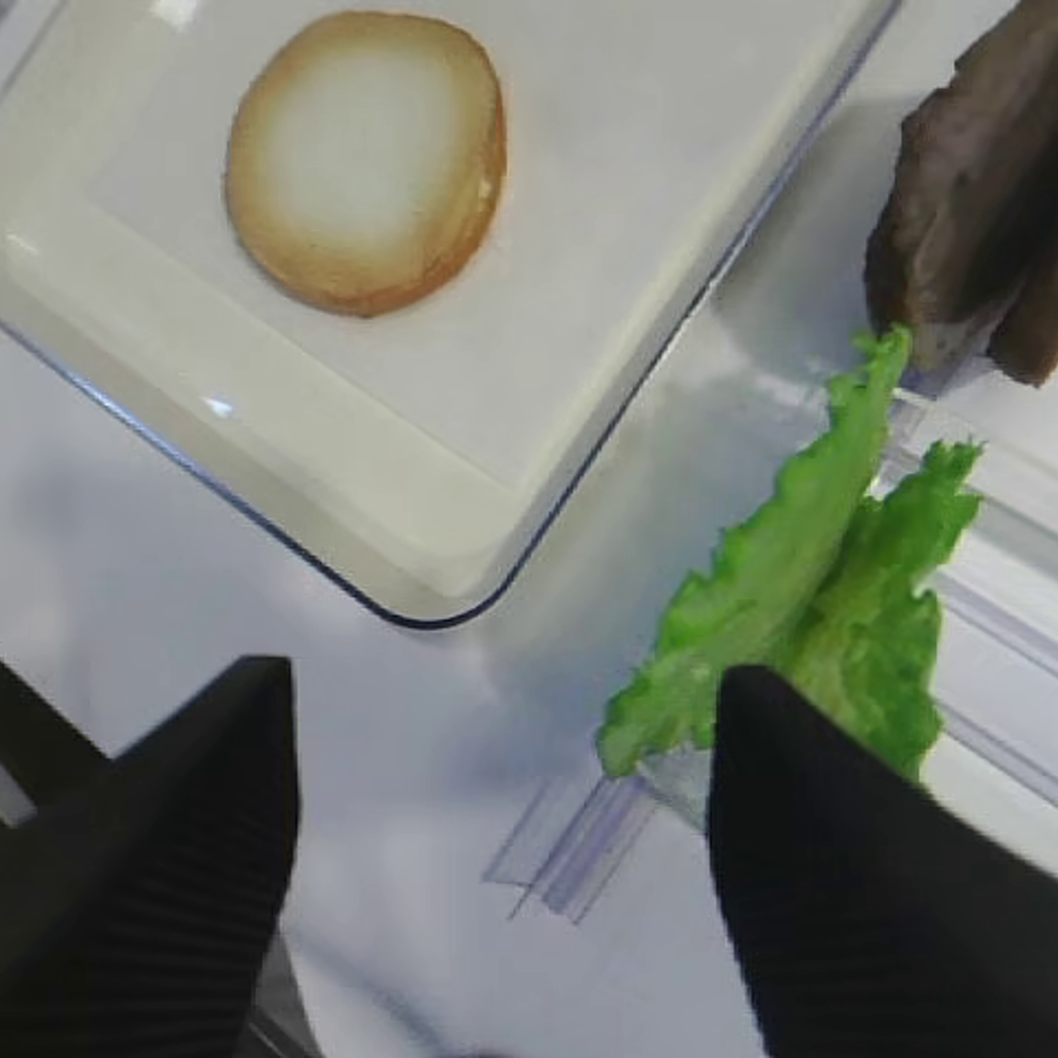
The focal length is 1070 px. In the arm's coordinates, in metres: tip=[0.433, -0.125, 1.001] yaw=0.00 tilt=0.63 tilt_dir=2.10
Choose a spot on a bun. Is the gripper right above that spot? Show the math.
Bun: pixel (364, 175)
Going straight down, the gripper lands at: (663, 695)
Offset right in the picture ≈ -0.110 m
Offset up in the picture ≈ 0.156 m
Picture right, in the arm's axes = (cos(yaw), sin(yaw)) = (cos(0.00), sin(0.00)) = (1.000, 0.000)
Picture up, in the arm's axes = (-sin(yaw), cos(yaw)) = (0.000, 1.000)
Move = offset right · picture right + offset up · picture up = -0.110 · (1.000, 0.000) + 0.156 · (0.000, 1.000) = (-0.110, 0.156) m
Goal = tip + move = (0.433, -0.125) + (-0.110, 0.156) = (0.323, 0.031) m
Length of the move = √((-0.110)² + 0.156²) = 0.191 m
Lined up (within 0.02 m)? 0.191 ≥ 0.02, so no
